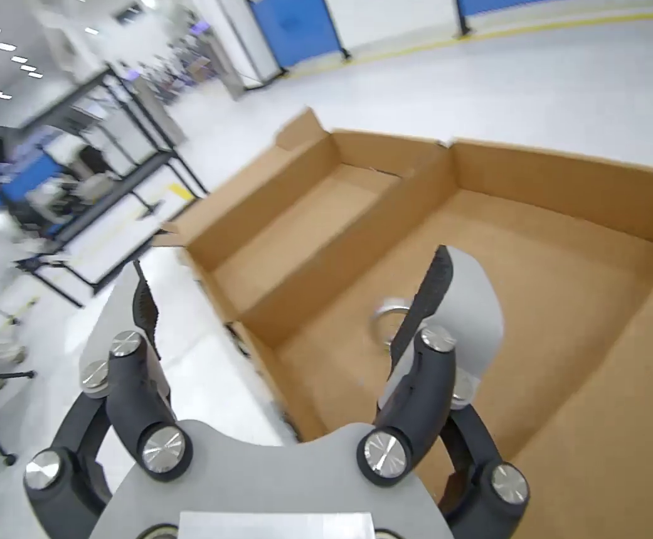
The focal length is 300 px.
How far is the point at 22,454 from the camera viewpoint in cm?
137.6

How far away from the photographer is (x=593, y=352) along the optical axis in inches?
8.99

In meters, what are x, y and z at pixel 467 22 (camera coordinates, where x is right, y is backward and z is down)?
(1.338, -2.666, -2.294)

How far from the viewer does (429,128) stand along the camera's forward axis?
1.851 m

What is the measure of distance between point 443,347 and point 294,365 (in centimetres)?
26.1

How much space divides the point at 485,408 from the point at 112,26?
627.8 cm

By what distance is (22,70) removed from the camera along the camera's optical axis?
3.650 metres

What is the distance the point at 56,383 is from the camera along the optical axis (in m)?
1.654

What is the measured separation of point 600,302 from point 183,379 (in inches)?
16.98

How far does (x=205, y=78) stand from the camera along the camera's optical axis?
4.391 m

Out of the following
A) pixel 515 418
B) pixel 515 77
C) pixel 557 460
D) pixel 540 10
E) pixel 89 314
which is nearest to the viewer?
pixel 557 460

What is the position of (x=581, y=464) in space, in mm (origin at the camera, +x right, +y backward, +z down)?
(128, -154, 98)

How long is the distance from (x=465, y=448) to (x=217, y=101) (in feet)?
17.108

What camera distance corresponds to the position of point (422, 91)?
2195mm

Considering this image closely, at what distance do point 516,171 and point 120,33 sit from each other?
20.048ft

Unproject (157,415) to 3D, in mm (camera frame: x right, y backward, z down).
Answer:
(-38, -66, 34)

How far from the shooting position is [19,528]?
3.592 feet

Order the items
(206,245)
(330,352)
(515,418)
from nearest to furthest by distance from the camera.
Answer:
(515,418) → (330,352) → (206,245)

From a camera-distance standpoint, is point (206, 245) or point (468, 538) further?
point (206, 245)

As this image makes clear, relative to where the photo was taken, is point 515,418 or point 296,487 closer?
point 296,487

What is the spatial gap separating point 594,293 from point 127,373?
0.322 m

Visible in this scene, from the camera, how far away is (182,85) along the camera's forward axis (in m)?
4.391

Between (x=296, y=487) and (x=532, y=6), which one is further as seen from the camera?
(x=532, y=6)
